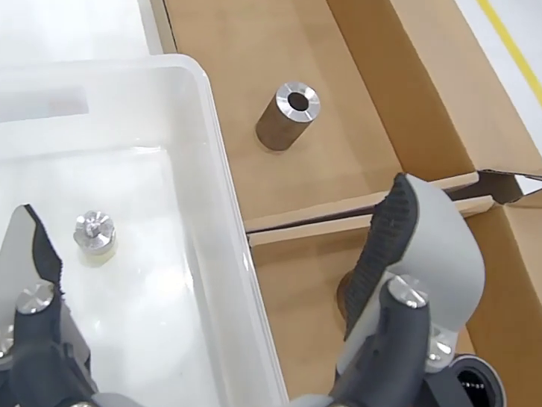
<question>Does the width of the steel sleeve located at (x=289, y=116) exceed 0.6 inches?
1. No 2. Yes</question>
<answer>2. Yes</answer>
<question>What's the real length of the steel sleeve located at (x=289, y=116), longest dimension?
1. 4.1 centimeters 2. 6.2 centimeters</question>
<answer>2. 6.2 centimeters</answer>
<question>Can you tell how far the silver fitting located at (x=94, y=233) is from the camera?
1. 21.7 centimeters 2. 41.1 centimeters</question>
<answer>1. 21.7 centimeters</answer>
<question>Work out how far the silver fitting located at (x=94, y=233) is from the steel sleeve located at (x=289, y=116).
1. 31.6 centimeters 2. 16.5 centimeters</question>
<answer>2. 16.5 centimeters</answer>
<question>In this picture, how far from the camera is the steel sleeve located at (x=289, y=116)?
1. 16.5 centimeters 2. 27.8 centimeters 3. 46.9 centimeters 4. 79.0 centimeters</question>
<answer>2. 27.8 centimeters</answer>
